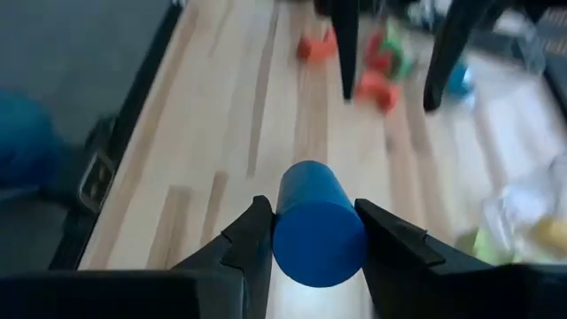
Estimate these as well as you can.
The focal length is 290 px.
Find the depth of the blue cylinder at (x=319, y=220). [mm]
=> It's roughly 87 mm from the lens.
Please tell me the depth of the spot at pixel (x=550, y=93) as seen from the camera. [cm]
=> That's 58.9 cm.
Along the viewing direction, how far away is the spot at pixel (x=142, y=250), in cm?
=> About 26.5 cm from the camera.
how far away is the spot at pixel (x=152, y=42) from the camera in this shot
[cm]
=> Looks like 38.0 cm.
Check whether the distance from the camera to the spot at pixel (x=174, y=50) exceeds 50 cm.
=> no
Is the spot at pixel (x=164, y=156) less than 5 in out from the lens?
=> no
